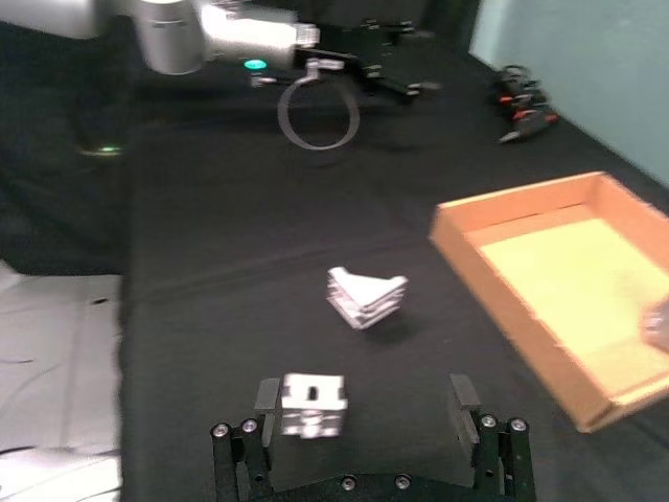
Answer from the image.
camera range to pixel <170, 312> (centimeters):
31.2
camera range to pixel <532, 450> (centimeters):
25.9
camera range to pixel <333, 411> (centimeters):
23.0
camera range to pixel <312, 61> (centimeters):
39.6
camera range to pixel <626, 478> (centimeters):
25.2
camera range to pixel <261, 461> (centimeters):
12.5
